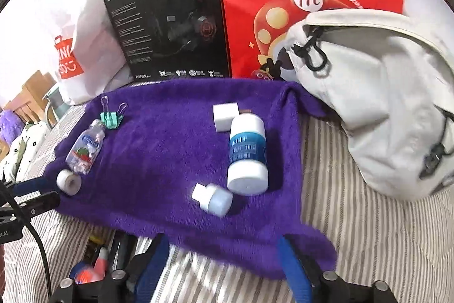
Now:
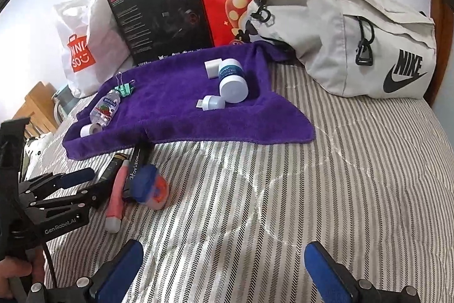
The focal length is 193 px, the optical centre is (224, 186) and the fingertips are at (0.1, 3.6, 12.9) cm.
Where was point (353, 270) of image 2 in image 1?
out of view
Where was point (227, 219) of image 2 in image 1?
out of view
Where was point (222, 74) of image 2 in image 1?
[235, 150]
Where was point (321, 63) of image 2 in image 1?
[375, 156]
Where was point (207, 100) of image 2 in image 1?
[209, 194]
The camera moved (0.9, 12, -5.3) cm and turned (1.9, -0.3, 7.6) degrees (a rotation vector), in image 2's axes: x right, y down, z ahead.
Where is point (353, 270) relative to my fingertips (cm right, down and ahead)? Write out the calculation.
Match in image 1: out of view, so can't triangulate
Estimated depth ≈ 11.9 cm
Right of the camera ≈ 10.5 cm
Down from the camera ≈ 6.8 cm
Offset = (right, down, depth) - fingertips = (10.5, 6.8, 11.9) - (0.1, 3.6, 12.9) = (10.4, 3.2, -1.0) cm
If I closed now, would that point be between the fingertips? no
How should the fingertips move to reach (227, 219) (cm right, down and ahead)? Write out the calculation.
Match in image 1: out of view, so can't triangulate
Estimated depth ≈ 16.3 cm
Right of the camera = (x - centre x) · depth / focal length = (227 - 224) · 16.3 / 193 = 0.3 cm
Down from the camera = (y - centre y) · depth / focal length = (219 - 186) · 16.3 / 193 = 2.8 cm
Offset = (right, down, depth) - fingertips = (0.3, 2.8, 16.3) - (0.1, 3.6, 12.9) = (0.2, -0.8, 3.4) cm
If I closed now, would that point be between the fingertips? no
